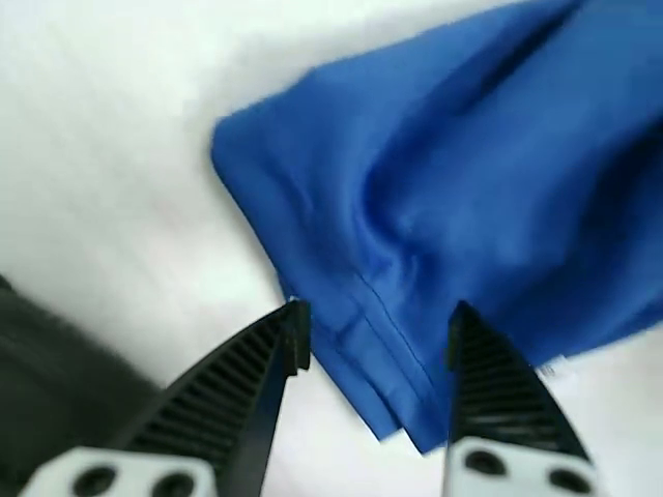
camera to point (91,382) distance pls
164 millimeters.
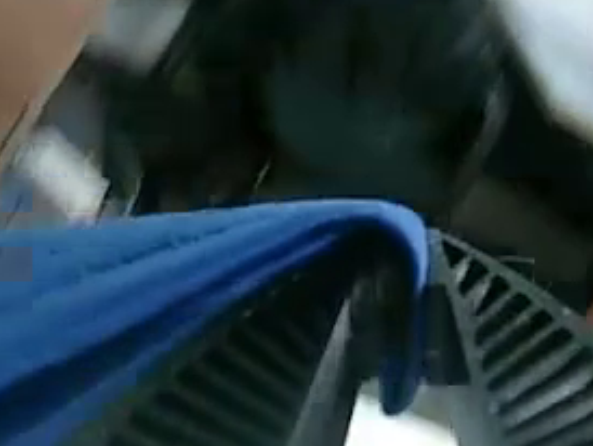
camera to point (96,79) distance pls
2289 millimeters.
